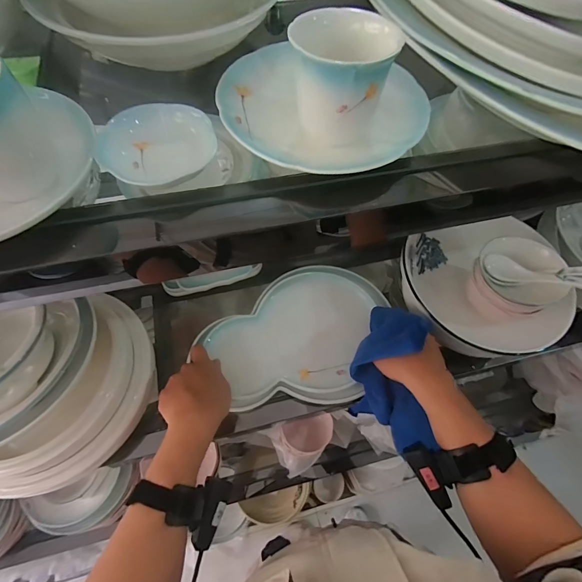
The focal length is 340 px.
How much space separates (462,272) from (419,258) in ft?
0.230

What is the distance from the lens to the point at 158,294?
24.16 inches

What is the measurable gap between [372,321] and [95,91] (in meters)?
1.700

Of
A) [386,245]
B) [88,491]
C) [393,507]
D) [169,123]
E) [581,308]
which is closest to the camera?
[169,123]

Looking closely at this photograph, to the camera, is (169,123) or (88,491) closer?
(169,123)

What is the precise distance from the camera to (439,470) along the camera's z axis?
0.401m

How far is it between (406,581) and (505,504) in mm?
153

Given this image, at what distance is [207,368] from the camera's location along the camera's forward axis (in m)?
0.492

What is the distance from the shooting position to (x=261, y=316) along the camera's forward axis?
0.576 m

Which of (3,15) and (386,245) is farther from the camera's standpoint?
(386,245)

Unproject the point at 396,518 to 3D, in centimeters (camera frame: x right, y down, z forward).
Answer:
(38.7, 83.3, 125.2)

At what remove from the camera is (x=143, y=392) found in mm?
506

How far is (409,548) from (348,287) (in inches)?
14.69

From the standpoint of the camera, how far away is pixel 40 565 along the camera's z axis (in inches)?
39.66

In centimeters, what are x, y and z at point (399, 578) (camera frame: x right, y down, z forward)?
(8.7, 23.2, 27.6)

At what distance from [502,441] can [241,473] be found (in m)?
1.053

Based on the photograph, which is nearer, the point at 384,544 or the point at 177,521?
the point at 384,544

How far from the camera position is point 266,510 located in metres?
0.906

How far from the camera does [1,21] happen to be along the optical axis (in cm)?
34.7

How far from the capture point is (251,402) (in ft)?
1.659

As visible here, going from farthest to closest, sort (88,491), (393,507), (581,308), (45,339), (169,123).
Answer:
(393,507) → (88,491) → (581,308) → (45,339) → (169,123)

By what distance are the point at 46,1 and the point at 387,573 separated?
0.592 metres

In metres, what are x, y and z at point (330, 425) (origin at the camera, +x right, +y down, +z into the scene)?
(0.089, 0.305, 0.777)
